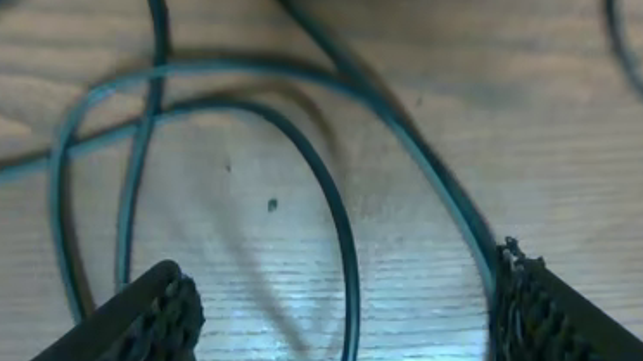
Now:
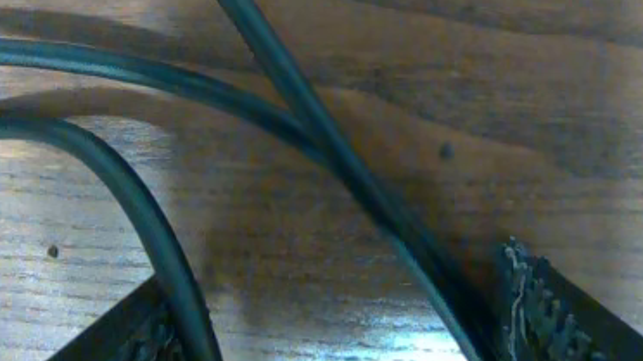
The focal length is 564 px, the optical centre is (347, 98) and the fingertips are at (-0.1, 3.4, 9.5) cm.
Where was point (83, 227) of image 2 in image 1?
[244, 155]
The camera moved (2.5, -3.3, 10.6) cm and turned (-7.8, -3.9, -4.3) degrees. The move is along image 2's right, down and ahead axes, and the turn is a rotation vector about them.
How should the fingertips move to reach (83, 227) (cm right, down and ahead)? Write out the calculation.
In image 1: (244, 155)
Lens distortion: small
Without the rotation = (244, 155) rotated by (7.8, 3.9, 4.3) degrees = (283, 72)
Parallax in x = 283 − 83 = 200 px
Pixels from centre = 283 − 347 = -64 px
Depth = (focal length × move right − pixels from centre × move ahead) ÷ parallax = (564 × 2.5 − (-64) × 10.6) ÷ 200 = (1410 − (-678.4)) ÷ 200 = 2088.4 ÷ 200 = 10.4 cm
Right of the camera = (x − centre x) × depth ÷ focal length = (83 − 347) × 10.4 ÷ 564 = -4.9 cm
Down from the camera = (y − centre y) × depth ÷ focal length = (227 − 98) × 10.4 ÷ 564 = 2.4 cm
Offset = (right, down, depth) − fingertips = (-4.9, 2.4, 10.4) − (-0.1, 3.4, 9.5) = (-4.8, -1.0, 0.9) cm
Between the fingers? maybe
